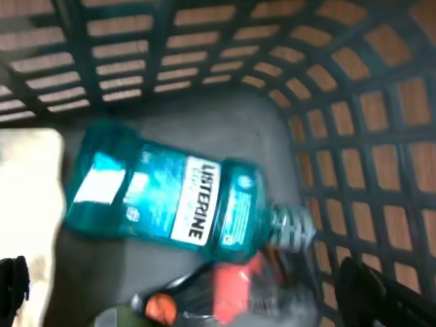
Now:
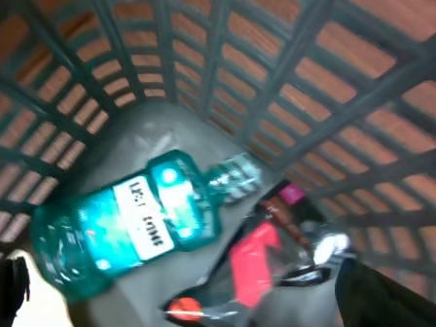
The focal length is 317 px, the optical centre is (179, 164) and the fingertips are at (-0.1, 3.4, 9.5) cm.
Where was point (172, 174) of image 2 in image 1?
[247, 183]
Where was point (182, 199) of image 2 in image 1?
[245, 209]
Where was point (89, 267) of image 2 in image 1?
[114, 206]
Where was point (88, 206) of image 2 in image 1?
[156, 154]
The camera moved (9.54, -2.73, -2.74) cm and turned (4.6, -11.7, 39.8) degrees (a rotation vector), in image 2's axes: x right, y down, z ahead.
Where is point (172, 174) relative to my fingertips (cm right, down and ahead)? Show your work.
Same point in image 1: (247, 183)
Lens distortion: small
Corrected for the turn = (247, 183) rotated by (-4.6, 11.7, -39.8) degrees = (319, 135)
Shift in x = 319 − 172 = 147 px
Pixels from centre = 319 − 179 = 140 px
Depth = (focal length × move right − pixels from centre × move ahead) / shift = (317 × 9.54 − 140 × (-2.74)) / 147 = (3024.18 − (-383.6)) / 147 = 3407.78 / 147 = 23.2 cm
Right of the camera = (x − centre x) × depth / focal length = (172 − 179) × 23.2 / 317 = -0.5 cm
Down from the camera = (y − centre y) × depth / focal length = (174 − 164) × 23.2 / 317 = 0.7 cm
Offset = (right, down, depth) − fingertips = (-0.5, 0.7, 23.2) − (-0.1, 3.4, 9.5) = (-0.4, -2.7, 13.7) cm
Between the fingers? no
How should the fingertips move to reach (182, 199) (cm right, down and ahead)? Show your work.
Same point in image 1: (245, 209)
Lens distortion: small
Corrected for the turn = (245, 209) rotated by (-4.6, 11.7, -39.8) degrees = (336, 157)
Shift in x = 336 − 182 = 154 px
Pixels from centre = 336 − 179 = 157 px
Depth = (focal length × move right − pixels from centre × move ahead) / shift = (317 × 9.54 − 157 × (-2.74)) / 154 = (3024.18 − (-430.18)) / 154 = 3454.36 / 154 = 22.4 cm
Right of the camera = (x − centre x) × depth / focal length = (182 − 179) × 22.4 / 317 = 0.2 cm
Down from the camera = (y − centre y) × depth / focal length = (199 − 164) × 22.4 / 317 = 2.5 cm
Offset = (right, down, depth) − fingertips = (0.2, 2.5, 22.4) − (-0.1, 3.4, 9.5) = (0.3, -0.9, 12.9) cm
Between the fingers? no
